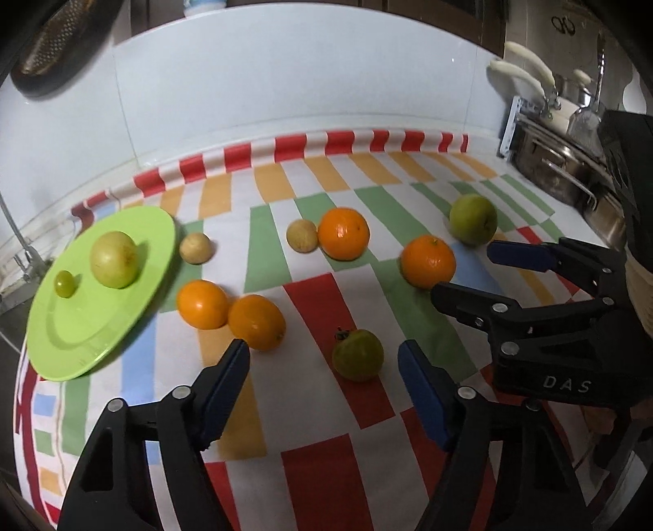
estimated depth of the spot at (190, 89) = 22.6 centimeters.
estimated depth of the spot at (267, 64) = 23.7 centimeters.
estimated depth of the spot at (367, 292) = 17.9 centimeters.
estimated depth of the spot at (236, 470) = 9.8 centimeters.
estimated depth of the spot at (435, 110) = 35.1 centimeters.
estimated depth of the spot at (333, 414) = 12.2 centimeters.
